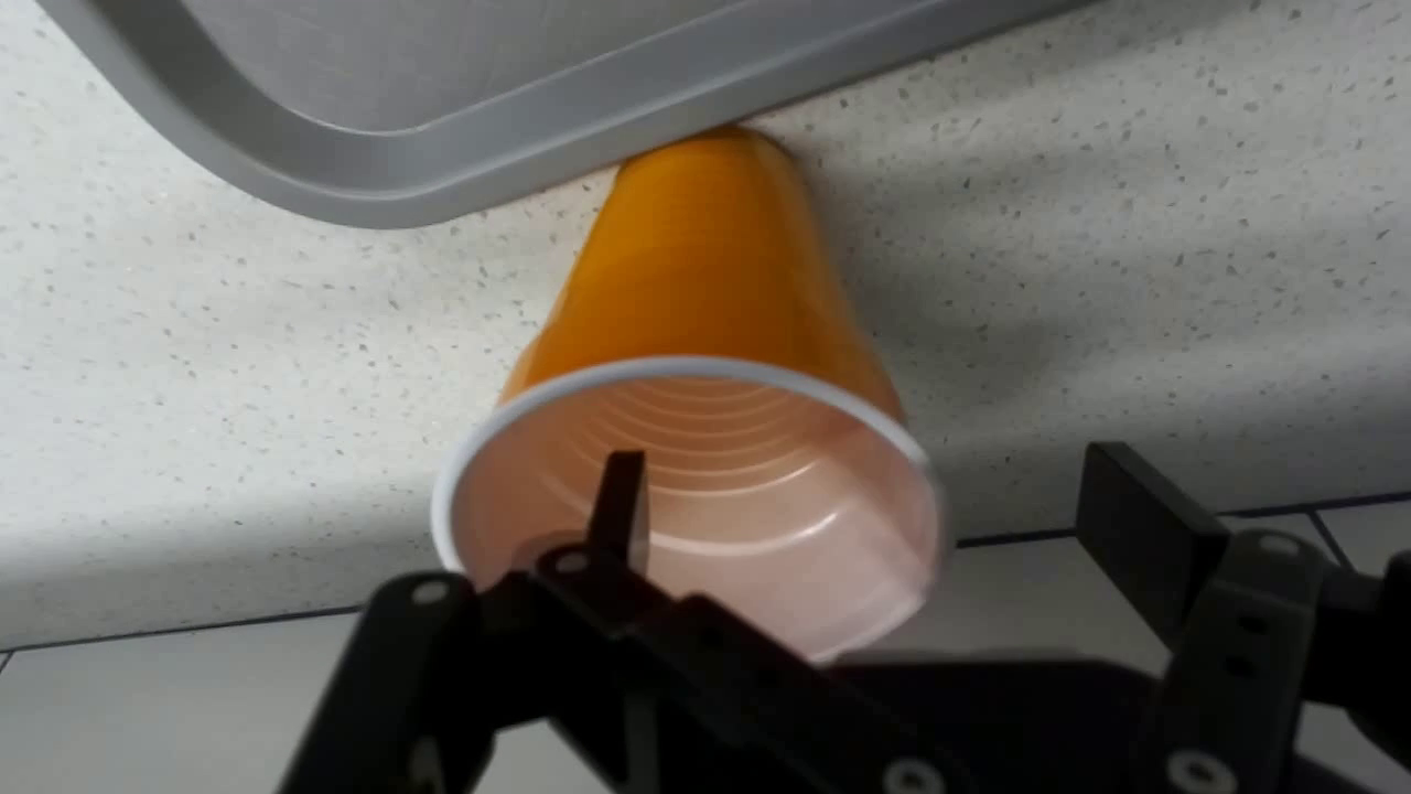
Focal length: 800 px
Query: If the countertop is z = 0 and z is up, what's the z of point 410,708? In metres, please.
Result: 0.166m.
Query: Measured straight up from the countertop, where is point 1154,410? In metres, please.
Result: 0.000m.
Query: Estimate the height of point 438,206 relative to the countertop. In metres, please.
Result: 0.018m.
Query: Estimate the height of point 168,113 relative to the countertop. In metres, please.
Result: 0.018m.
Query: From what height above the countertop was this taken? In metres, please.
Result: 0.205m.
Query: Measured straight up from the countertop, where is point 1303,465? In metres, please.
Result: 0.000m.
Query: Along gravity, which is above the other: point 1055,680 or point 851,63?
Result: Point 1055,680.
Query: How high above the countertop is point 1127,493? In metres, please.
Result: 0.113m.
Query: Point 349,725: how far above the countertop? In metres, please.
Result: 0.168m.
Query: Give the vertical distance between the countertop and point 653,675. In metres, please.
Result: 0.161m.
